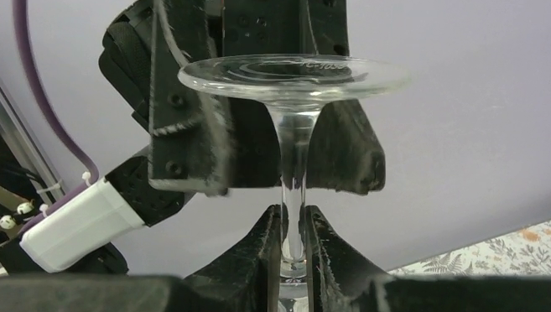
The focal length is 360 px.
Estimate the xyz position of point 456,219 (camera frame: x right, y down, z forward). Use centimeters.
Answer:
(39.8, 13.9, 77.0)

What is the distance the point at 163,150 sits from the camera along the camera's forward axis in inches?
6.34

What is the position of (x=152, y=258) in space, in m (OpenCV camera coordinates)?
(-0.246, 0.206, 0.730)

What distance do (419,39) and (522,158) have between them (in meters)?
0.357

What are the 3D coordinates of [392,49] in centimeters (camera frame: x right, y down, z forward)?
(20.4, -18.7, 63.0)

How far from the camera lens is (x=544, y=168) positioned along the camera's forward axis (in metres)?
0.749

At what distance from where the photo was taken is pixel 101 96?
0.613 metres

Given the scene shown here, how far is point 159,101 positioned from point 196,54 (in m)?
0.029

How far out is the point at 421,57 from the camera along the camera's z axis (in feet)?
2.096

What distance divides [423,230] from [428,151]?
18.4cm

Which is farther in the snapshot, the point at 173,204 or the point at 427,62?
the point at 427,62

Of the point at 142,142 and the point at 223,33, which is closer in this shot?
the point at 223,33

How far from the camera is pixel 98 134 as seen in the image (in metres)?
0.635

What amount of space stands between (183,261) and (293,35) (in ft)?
2.119

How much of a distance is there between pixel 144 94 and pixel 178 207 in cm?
10.5

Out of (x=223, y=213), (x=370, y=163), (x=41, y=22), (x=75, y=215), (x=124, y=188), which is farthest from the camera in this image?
(x=223, y=213)

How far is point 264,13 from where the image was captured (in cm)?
18.8

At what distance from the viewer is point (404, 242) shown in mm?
776

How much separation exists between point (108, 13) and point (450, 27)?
0.565m

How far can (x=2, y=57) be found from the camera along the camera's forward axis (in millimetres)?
581

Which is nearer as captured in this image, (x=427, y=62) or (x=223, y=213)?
(x=427, y=62)

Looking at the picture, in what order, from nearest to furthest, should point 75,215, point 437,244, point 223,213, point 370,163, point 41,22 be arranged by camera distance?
point 370,163 < point 75,215 < point 41,22 < point 223,213 < point 437,244

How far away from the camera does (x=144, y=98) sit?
0.266 m
